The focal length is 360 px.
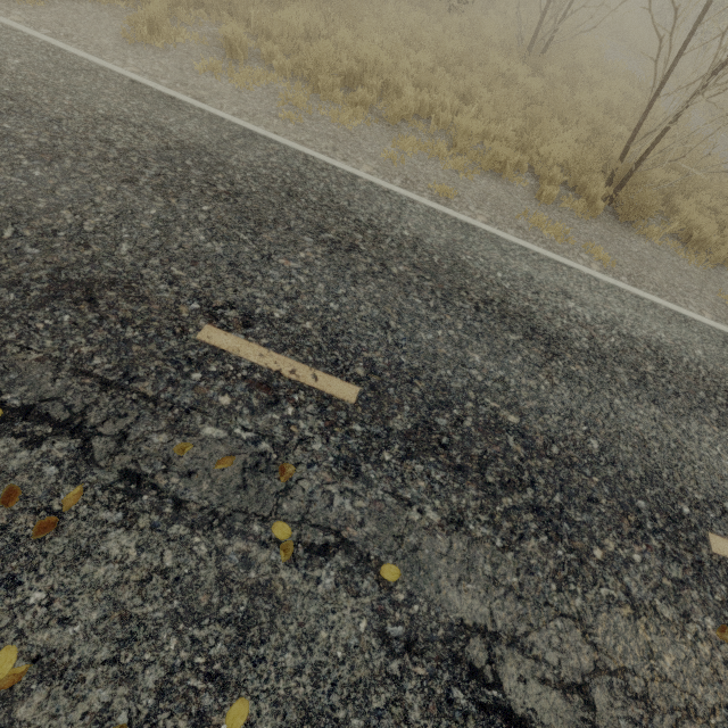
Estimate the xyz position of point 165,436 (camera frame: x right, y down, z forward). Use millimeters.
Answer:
(-1476, 537, 2707)

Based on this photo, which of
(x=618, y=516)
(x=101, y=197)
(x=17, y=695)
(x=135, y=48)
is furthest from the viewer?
(x=135, y=48)

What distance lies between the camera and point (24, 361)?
2.75 meters

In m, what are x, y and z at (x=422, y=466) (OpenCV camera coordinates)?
(0.49, 0.86, 3.05)

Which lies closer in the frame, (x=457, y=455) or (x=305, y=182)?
(x=457, y=455)

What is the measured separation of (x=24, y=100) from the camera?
14.4 feet

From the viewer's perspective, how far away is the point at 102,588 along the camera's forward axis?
2189 mm

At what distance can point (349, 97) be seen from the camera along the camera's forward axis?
6613 mm

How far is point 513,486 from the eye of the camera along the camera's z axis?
10.3 ft

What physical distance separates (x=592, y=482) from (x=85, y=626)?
12.9 ft

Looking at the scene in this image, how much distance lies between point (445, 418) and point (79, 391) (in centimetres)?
297

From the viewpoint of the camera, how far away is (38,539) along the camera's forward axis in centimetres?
224

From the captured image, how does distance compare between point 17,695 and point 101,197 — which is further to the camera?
point 101,197

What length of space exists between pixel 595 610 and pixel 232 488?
289 cm

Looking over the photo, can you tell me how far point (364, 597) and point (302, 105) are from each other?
731cm

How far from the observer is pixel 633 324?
4938mm

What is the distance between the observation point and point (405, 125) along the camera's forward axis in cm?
699

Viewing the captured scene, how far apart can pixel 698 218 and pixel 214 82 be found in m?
9.08

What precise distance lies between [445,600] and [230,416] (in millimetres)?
2084

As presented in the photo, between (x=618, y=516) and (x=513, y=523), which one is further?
(x=618, y=516)

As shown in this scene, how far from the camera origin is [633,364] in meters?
4.45

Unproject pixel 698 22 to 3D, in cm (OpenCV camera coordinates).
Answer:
(520, -531, 565)

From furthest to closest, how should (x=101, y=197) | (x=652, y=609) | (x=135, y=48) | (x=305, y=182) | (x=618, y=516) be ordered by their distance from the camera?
(x=135, y=48) > (x=305, y=182) > (x=101, y=197) > (x=618, y=516) > (x=652, y=609)
